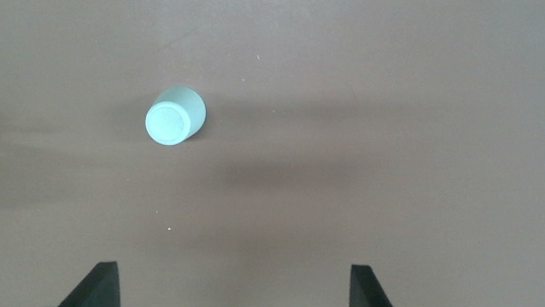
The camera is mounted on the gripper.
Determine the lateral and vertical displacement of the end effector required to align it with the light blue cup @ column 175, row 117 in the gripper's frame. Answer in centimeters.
It's 9.6 cm to the left and 4.0 cm up.
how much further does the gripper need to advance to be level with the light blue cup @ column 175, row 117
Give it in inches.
12.8 in along the approach axis.
